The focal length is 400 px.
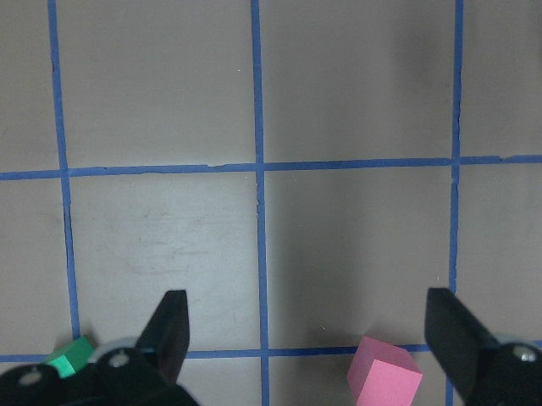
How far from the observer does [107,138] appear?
473 mm

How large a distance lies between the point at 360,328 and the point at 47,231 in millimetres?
406

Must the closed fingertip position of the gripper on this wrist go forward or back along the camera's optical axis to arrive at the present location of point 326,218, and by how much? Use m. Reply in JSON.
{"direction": "forward", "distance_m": 0.327}

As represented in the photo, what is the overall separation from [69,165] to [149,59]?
15.9cm

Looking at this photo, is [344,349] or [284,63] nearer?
[284,63]

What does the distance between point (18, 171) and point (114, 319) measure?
0.215 meters

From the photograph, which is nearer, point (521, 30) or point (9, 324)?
point (521, 30)

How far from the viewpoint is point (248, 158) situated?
477 mm

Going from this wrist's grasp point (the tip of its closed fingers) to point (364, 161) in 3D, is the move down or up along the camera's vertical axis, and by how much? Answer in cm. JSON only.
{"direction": "up", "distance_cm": 8.7}

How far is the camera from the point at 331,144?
477 mm

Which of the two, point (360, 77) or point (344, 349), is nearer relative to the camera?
point (360, 77)

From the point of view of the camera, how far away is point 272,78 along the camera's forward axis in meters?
0.468

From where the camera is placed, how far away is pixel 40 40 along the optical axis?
0.461m

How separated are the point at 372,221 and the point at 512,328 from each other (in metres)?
0.231

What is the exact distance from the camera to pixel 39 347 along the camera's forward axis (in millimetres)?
499

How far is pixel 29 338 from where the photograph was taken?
0.498m

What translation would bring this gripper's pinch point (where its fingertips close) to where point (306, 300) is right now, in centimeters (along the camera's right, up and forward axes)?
(2.5, -8.6, 33.7)

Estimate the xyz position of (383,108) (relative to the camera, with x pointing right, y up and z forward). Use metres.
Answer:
(0.126, 0.111, 0.473)

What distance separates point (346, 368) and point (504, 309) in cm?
21.3

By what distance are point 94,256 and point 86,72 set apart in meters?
0.222

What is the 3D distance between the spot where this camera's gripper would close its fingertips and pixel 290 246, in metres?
0.330

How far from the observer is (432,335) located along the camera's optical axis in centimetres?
13.8

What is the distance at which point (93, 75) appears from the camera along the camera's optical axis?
0.465 metres

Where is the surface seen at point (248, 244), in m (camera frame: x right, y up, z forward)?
(-0.036, -0.052, 0.488)

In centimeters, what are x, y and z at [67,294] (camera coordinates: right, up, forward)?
(-26.2, -11.6, 49.3)
